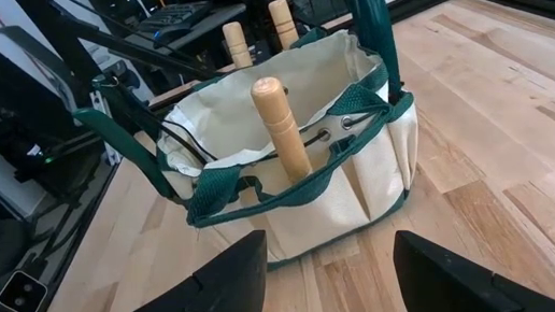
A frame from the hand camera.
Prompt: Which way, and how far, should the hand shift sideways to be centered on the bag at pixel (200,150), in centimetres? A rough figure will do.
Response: My estimate is 10 centimetres left.

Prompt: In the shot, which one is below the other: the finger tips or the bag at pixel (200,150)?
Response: In the shot, the finger tips are below the bag at pixel (200,150).

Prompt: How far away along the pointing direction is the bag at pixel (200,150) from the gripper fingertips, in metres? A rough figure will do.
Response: Estimated 0.20 metres.

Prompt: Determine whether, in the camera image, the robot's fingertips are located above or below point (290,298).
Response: In the camera image, the robot's fingertips are above point (290,298).

